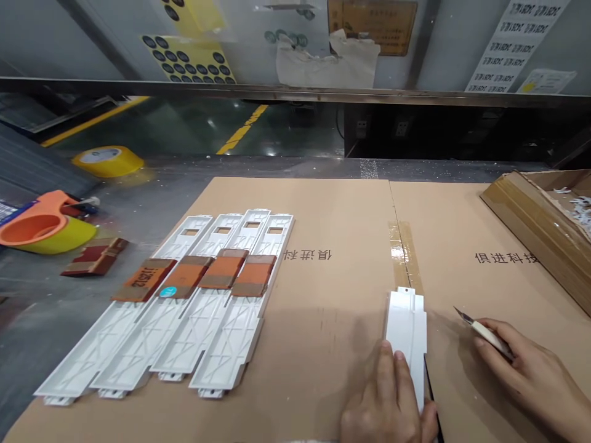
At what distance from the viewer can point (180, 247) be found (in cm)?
43.6

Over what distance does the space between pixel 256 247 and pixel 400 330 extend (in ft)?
0.95

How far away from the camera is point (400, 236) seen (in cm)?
33.9

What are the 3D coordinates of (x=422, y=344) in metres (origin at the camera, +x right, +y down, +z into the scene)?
(0.161, 0.212, 0.216)

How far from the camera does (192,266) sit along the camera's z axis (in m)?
0.37

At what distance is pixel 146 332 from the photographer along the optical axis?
1.128ft

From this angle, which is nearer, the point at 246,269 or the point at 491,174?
the point at 246,269

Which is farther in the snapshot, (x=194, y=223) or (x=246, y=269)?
(x=194, y=223)

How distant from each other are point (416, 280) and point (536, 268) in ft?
0.73

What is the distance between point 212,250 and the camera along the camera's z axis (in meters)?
0.41

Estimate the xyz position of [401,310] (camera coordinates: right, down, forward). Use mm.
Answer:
(149, 169, 247)

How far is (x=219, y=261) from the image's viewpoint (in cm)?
37.1

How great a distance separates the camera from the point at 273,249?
0.38m

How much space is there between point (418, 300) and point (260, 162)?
59.5cm

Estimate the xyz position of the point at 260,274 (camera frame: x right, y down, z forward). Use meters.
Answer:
(-0.048, 0.109, 0.333)

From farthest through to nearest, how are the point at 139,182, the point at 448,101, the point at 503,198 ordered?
the point at 139,182 > the point at 448,101 > the point at 503,198

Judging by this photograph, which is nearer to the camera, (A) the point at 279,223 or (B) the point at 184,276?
(B) the point at 184,276

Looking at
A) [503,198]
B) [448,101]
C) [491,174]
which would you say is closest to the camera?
[503,198]

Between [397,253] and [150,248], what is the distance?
18.17 inches

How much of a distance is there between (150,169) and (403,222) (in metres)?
0.68

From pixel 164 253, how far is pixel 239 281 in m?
0.18

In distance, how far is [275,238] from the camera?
0.40 m

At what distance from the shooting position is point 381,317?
10.27 inches
